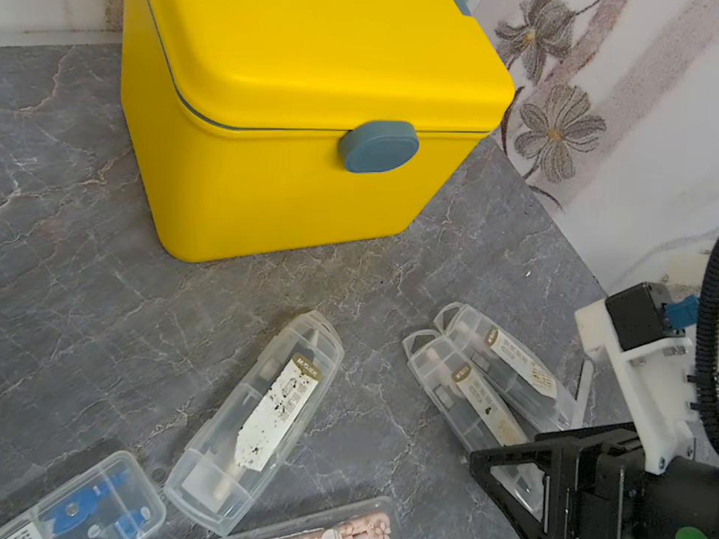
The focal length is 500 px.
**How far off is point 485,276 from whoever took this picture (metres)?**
~0.447 metres

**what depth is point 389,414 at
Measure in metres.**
~0.336 metres

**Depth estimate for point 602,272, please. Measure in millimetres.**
~583 millimetres

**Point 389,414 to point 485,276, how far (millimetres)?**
~168 millimetres

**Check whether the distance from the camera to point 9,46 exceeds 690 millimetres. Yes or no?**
no

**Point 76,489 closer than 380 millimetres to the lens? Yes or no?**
yes

